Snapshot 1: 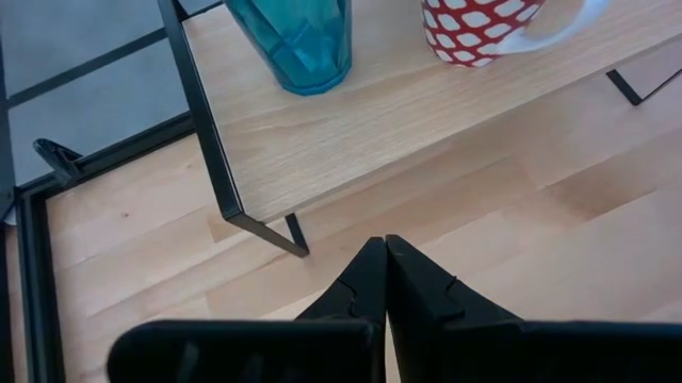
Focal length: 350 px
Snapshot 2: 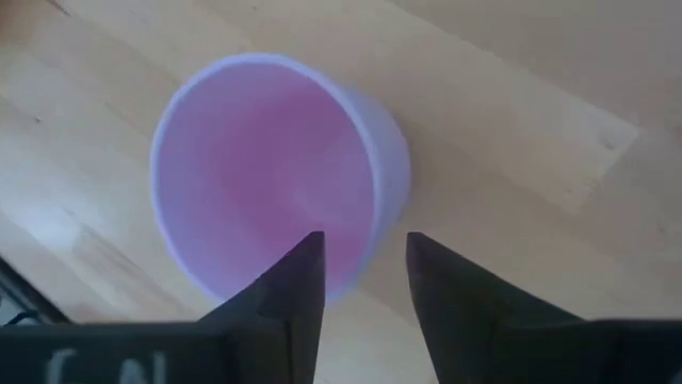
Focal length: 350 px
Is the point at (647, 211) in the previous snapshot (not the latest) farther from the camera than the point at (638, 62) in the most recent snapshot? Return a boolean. true
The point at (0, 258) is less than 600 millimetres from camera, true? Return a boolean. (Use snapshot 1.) true
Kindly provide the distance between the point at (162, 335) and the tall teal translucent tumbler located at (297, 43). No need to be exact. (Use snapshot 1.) around 212 millimetres
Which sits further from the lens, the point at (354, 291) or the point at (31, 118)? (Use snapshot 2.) the point at (31, 118)
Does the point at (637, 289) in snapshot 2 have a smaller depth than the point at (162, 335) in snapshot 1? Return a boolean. false
